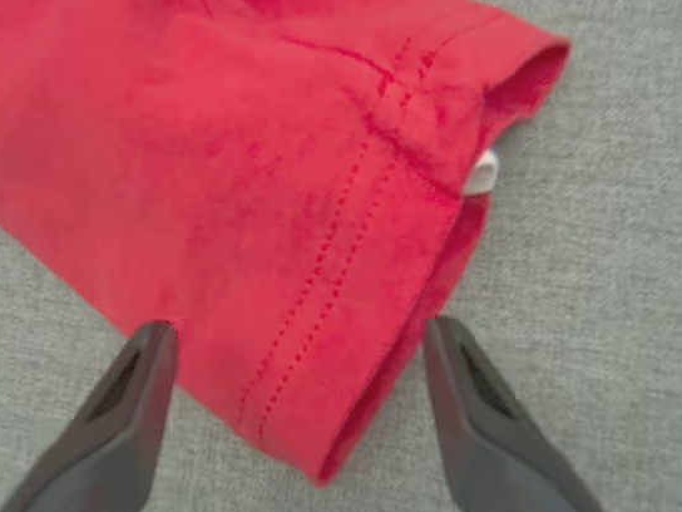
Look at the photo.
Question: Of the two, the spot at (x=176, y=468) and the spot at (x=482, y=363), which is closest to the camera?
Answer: the spot at (x=482, y=363)

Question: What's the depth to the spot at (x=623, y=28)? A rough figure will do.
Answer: roughly 5 inches

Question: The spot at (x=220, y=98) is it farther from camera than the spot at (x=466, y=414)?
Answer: yes

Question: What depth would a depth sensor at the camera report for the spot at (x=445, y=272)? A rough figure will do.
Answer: roughly 5 inches

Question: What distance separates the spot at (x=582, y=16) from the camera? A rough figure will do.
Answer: roughly 5 inches

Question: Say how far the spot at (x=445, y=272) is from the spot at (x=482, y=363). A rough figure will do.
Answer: roughly 1 inch

